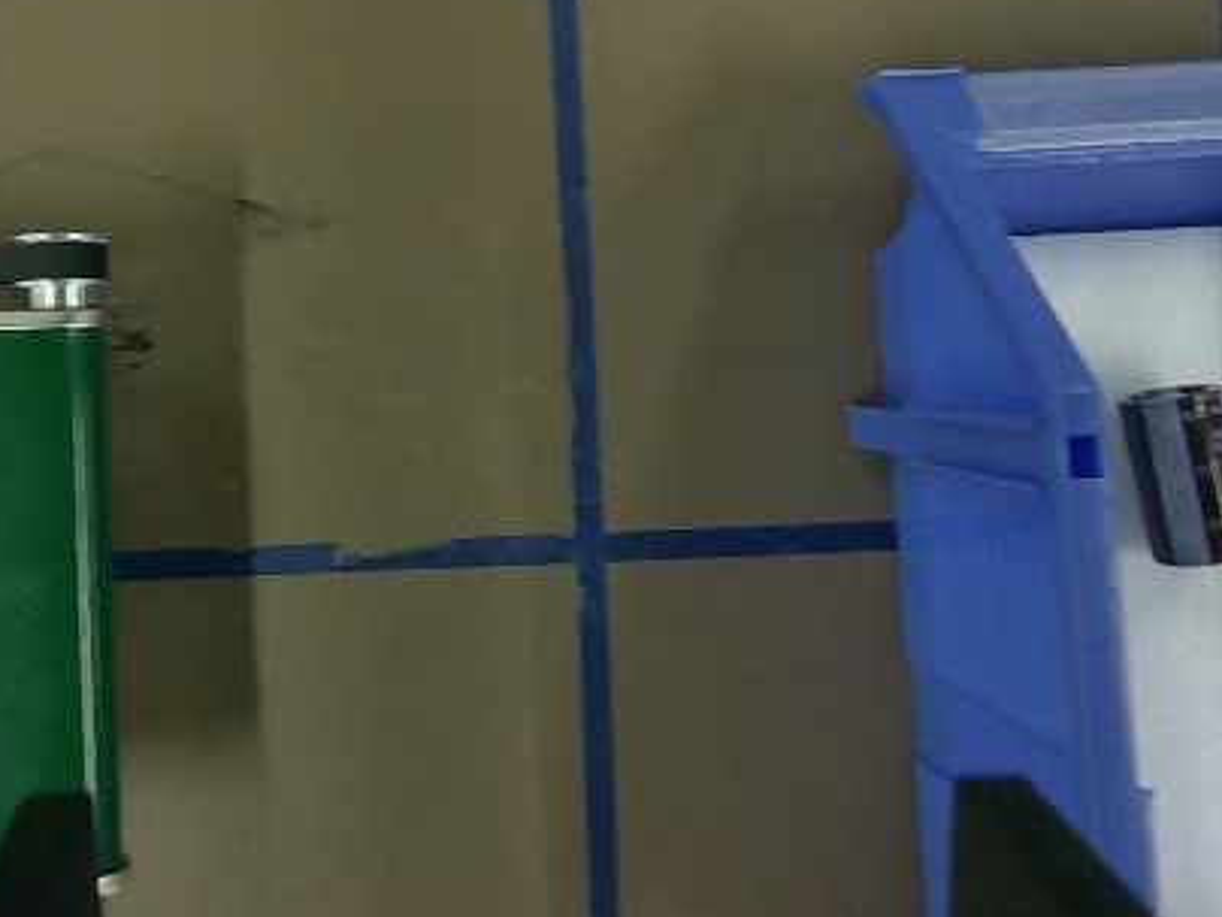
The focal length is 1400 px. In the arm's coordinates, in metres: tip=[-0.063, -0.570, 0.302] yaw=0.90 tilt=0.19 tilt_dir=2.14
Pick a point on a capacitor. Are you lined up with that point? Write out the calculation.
Capacitor: pixel (1184, 461)
Going straight down, the gripper lands at: (394, 558)
Error right in the image: about 0.256 m
Error up in the image: about 0.027 m
Image right, in the arm's axes = (cos(yaw), sin(yaw)) = (cos(0.90), sin(0.90)) = (0.622, 0.783)
Image up, in the arm's axes = (-sin(yaw), cos(yaw)) = (-0.783, 0.622)
Move = error right * image right + error up * image up = 0.256 * (0.622, 0.783) + 0.027 * (-0.783, 0.622) = (0.138, 0.217) m
Target = tip + move = (-0.063, -0.570) + (0.138, 0.217) = (0.075, -0.353) m
Length of the move = sqrt(0.138^2 + 0.217^2) = 0.257 m
Lined up (within 0.02 m)? 0.257 >= 0.02, so no
